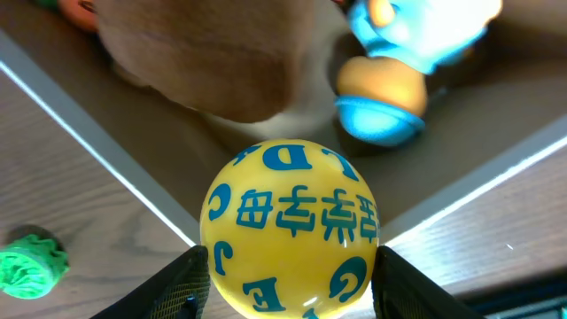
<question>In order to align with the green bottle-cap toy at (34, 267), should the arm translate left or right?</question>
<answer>left</answer>
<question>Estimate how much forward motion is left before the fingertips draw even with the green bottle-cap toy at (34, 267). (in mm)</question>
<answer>100</answer>
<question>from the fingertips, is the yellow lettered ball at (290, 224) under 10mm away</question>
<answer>No</answer>
